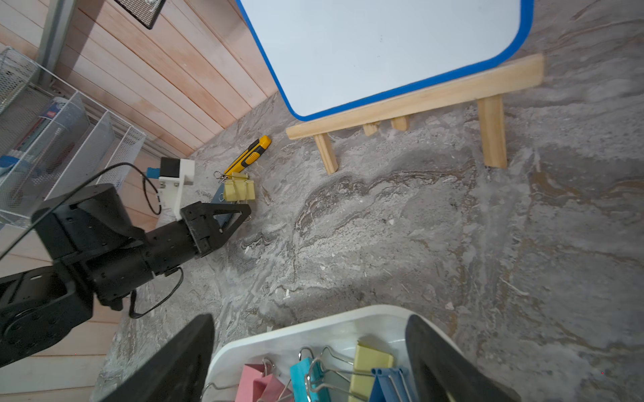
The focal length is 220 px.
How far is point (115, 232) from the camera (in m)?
0.26
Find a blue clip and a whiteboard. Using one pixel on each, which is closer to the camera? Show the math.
Blue clip: at (390, 379), depth: about 15.9 cm
Whiteboard: at (347, 53), depth: about 20.4 cm
Compare the depths: 15.9 < 20.4
Closer: blue clip
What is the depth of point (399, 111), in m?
0.19
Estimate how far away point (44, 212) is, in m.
0.23
